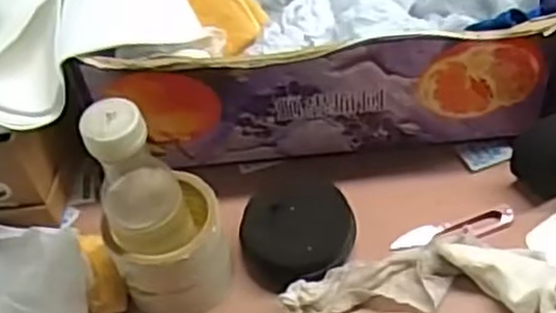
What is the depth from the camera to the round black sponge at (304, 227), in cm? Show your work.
Edge pixels: (238, 234), (356, 234)
Physical span across the line of sight: about 9.8 cm
Span in pixels = 356 - 238 = 118 px
Focal length: about 760 px
Distance from the camera = focal length * physical span / span in pixels = 760 * 9.8 / 118 = 63.1 cm
